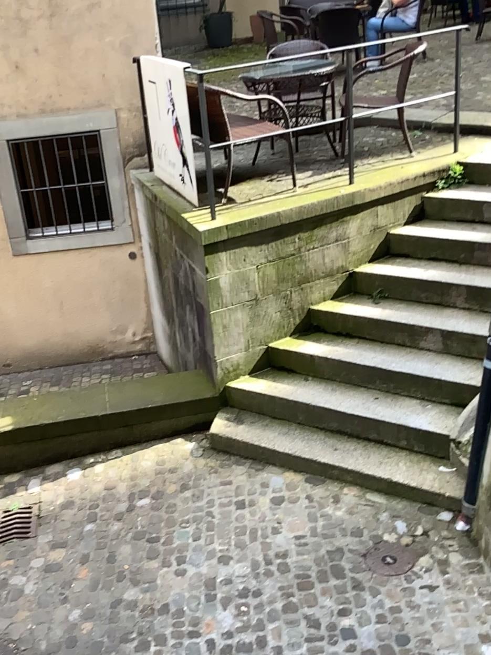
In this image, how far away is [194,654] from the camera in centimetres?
392

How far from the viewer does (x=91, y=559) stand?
4.71m

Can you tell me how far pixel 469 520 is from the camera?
4505 mm

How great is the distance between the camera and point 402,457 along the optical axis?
5019 mm

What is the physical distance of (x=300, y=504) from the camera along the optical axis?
4.97 meters

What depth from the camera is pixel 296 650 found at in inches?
152

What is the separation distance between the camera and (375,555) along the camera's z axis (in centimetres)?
444

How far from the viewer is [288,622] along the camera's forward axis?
405 cm
